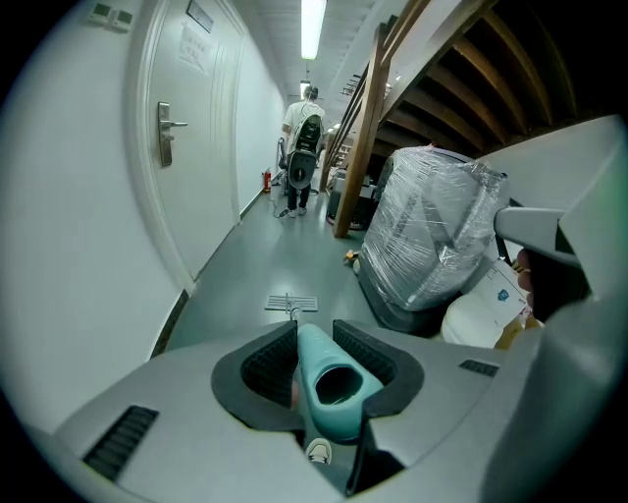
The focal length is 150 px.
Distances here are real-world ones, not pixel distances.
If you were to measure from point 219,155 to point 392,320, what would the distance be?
2.14m

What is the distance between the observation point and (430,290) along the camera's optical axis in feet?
2.55

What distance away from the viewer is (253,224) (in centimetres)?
206.9

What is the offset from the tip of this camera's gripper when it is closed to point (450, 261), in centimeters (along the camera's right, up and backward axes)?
(76.5, -1.4, -54.7)

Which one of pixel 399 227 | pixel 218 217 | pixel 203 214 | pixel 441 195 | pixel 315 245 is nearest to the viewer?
pixel 441 195

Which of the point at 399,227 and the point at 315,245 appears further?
the point at 315,245

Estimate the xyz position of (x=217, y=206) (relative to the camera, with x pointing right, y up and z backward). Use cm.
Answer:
(-101.4, 45.7, -138.2)

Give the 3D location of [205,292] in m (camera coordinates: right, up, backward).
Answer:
(-0.910, -0.359, -1.072)

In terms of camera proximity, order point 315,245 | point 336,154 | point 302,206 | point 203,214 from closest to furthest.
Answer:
1. point 203,214
2. point 315,245
3. point 302,206
4. point 336,154

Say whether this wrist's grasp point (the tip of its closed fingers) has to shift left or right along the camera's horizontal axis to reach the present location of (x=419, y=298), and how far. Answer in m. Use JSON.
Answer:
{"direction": "right", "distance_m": 0.678}

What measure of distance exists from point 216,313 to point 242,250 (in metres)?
0.79

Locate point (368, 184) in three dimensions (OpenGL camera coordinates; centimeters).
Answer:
(77.4, 92.2, -191.3)

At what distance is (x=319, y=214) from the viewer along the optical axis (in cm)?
263.8

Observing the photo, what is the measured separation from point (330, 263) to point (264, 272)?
699 millimetres

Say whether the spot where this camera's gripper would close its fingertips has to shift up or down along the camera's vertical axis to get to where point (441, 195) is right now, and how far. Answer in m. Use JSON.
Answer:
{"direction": "up", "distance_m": 0.344}

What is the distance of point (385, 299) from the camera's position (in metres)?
1.03

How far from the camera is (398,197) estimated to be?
0.91 m

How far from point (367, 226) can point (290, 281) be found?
1.66 m

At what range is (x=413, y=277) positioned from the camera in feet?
2.69

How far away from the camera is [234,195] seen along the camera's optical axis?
171.3 cm

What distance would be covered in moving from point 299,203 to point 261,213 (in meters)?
0.67

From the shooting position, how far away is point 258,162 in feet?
8.34

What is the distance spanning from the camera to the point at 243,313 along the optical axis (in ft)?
3.32

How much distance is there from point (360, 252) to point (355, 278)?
0.895 feet

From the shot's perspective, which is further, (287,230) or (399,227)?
(287,230)

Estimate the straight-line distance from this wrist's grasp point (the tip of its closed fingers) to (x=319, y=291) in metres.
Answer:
1.23

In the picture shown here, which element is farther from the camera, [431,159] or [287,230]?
[287,230]
